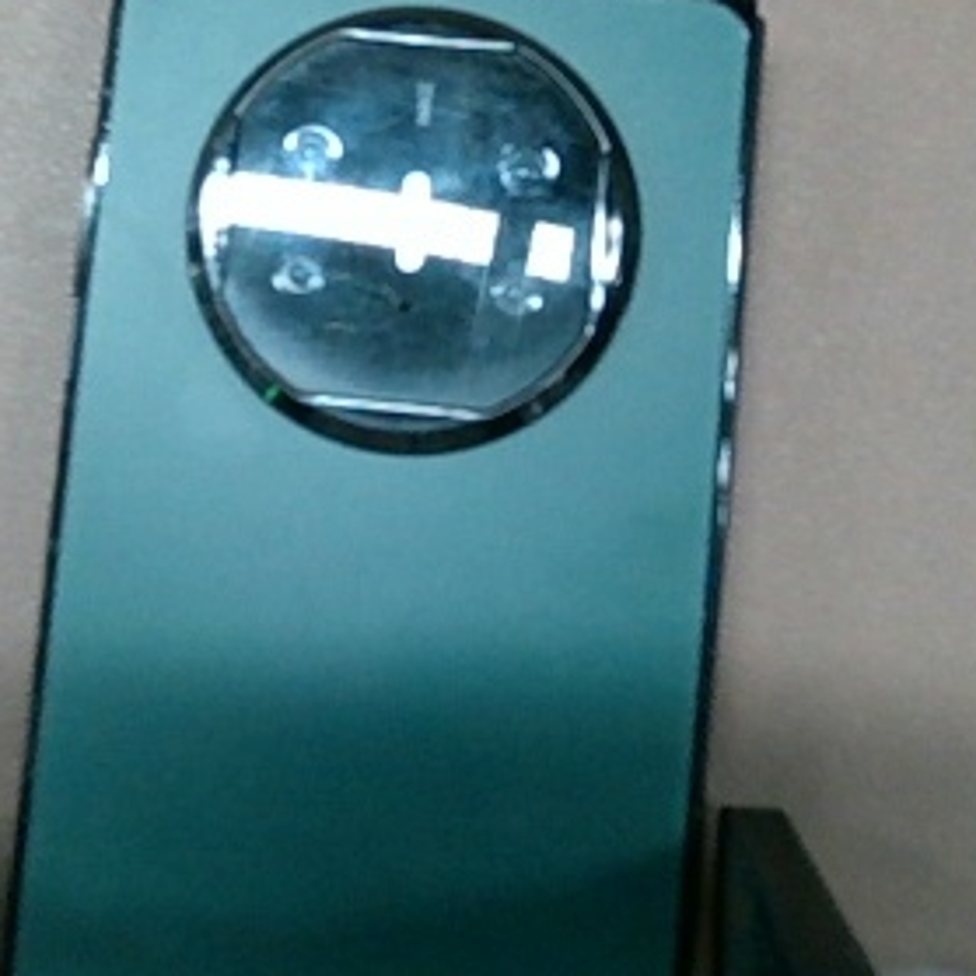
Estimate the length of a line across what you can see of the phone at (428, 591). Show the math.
Real size ≈ 6.8 cm
Endpoints: (49, 560), (711, 615)
Size in pixels = sqrt((711 - 49)^2 + (615 - 560)^2) = 664 px
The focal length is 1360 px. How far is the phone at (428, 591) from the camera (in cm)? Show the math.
Distance = focal length * real size / size in pixels = 1360 * 6.8 / 664 = 13.9 cm
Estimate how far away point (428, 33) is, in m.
0.14
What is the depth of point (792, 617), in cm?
15.2
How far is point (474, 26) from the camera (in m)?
0.14
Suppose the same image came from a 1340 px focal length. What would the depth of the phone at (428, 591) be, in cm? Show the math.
Distance = focal length * real size / size in pixels = 1340 * 6.8 / 664 = 13.7 cm
